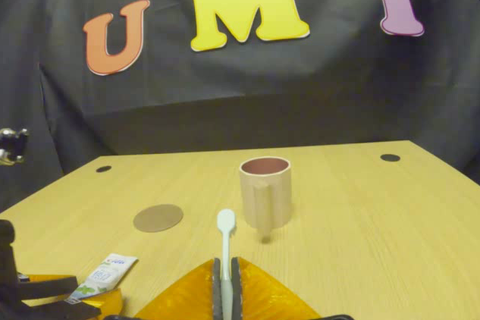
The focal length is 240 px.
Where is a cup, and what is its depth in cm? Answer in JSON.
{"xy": [265, 190], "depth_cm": 29.4}
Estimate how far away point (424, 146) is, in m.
0.580
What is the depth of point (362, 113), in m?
0.612
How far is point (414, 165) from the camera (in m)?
0.451
